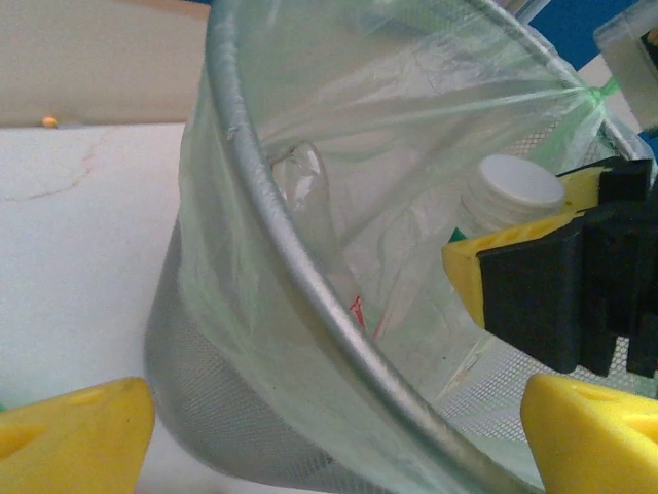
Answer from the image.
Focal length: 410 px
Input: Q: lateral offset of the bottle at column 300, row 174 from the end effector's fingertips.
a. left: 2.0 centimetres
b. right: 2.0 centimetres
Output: a.
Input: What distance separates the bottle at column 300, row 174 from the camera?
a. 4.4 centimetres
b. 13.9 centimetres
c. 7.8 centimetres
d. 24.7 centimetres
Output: d.
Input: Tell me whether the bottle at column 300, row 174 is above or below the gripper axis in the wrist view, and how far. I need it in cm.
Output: Up: 0.5 centimetres
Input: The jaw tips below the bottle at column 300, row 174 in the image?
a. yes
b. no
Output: a.
